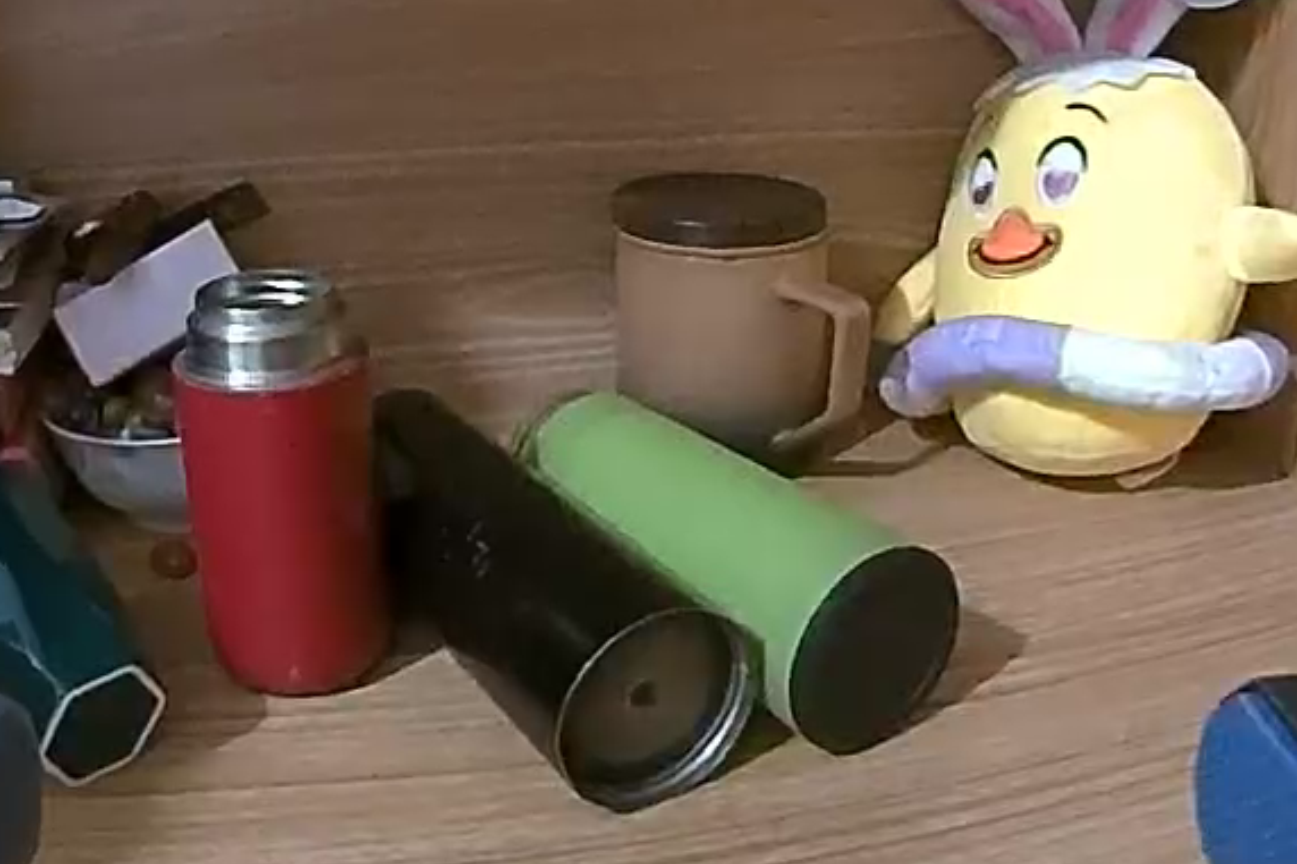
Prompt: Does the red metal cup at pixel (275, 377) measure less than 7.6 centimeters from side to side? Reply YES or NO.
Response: YES

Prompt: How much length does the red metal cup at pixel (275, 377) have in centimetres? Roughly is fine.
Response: 13

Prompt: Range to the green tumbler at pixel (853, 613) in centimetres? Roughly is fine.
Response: 39

